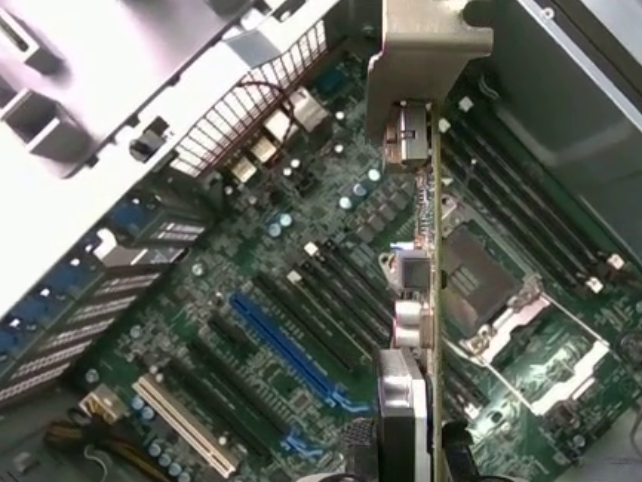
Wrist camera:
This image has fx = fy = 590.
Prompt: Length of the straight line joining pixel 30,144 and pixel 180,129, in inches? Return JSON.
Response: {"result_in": 7.1}

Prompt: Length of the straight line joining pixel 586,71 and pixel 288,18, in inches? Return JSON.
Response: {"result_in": 5.1}

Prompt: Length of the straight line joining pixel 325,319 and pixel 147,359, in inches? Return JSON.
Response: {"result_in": 4.8}

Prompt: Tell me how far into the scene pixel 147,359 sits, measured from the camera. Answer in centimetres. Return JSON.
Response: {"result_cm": 39.6}

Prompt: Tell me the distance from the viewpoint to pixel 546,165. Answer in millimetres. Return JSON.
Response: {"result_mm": 380}

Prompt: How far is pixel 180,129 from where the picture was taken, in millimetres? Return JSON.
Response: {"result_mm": 246}

